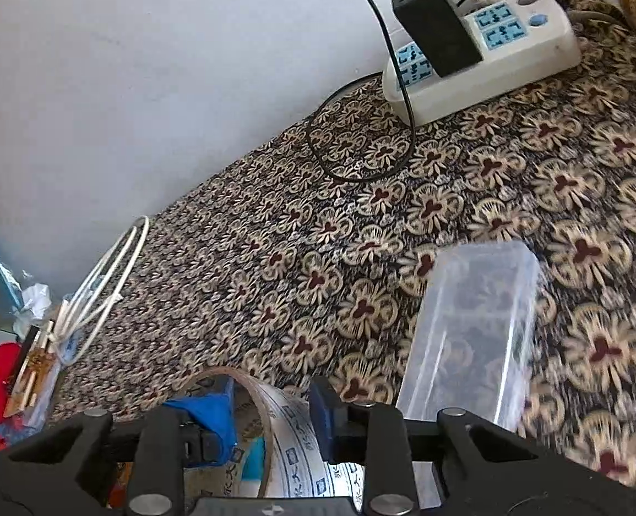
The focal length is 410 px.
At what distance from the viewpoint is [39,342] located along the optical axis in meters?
0.675

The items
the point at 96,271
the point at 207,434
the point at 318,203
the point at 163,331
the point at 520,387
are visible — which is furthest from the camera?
the point at 96,271

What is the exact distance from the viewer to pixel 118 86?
0.456 m

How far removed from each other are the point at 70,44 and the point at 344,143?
0.376 meters

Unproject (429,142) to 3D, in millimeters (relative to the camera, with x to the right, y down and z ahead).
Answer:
(85, -87, 295)

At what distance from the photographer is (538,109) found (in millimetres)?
238

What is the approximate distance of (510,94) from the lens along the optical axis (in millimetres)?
263

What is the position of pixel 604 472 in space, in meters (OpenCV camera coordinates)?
(0.116, 0.080, 0.115)

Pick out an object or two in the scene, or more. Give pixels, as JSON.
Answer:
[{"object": "clear plastic box", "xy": [474, 334]}]

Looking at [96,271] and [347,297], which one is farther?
[96,271]

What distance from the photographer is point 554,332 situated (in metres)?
0.164

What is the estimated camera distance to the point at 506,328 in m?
0.157

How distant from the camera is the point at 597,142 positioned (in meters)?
0.196

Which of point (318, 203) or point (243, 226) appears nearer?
point (318, 203)

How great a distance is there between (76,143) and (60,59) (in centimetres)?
15.2

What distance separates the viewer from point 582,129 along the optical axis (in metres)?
0.208

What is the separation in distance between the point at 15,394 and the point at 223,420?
2.645 ft

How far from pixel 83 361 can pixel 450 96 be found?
551 millimetres
